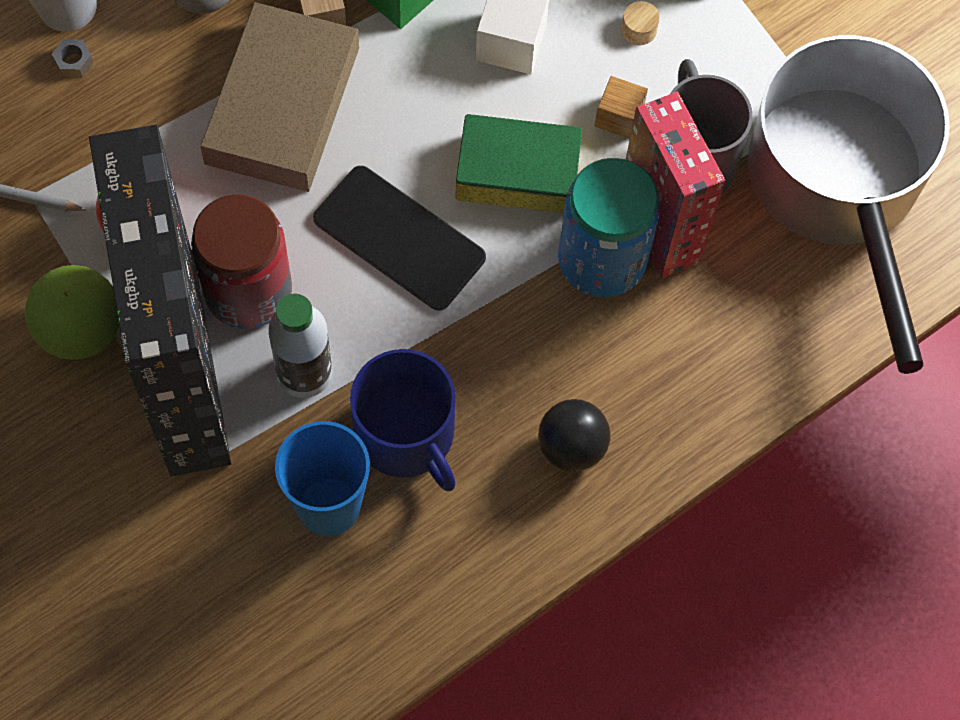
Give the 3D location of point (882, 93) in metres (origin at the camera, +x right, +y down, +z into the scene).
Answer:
(0.382, -0.253, 1.860)

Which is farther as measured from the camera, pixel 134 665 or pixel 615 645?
pixel 615 645

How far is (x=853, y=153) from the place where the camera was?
1857 mm

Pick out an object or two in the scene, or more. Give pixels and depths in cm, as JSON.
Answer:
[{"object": "block", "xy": [619, 106], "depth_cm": 183.1}, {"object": "box", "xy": [676, 180], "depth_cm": 165.4}]

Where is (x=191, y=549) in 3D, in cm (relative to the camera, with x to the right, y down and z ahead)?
(-25.1, 16.5, 170.5)

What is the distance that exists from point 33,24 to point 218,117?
0.741 ft

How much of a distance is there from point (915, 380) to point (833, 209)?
0.73 metres

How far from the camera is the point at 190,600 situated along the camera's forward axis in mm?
1689

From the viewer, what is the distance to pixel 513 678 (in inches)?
89.78

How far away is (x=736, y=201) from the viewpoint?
6.041 feet

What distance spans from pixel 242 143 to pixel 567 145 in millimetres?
300

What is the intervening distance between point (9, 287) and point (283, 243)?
0.28 meters

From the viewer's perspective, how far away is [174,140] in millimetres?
1848

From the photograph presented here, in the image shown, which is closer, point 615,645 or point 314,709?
point 314,709

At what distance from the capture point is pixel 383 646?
5.507 ft

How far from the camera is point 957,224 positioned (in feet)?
6.03

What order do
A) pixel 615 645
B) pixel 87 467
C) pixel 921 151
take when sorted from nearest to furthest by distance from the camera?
pixel 87 467 → pixel 921 151 → pixel 615 645

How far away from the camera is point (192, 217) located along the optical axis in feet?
5.97
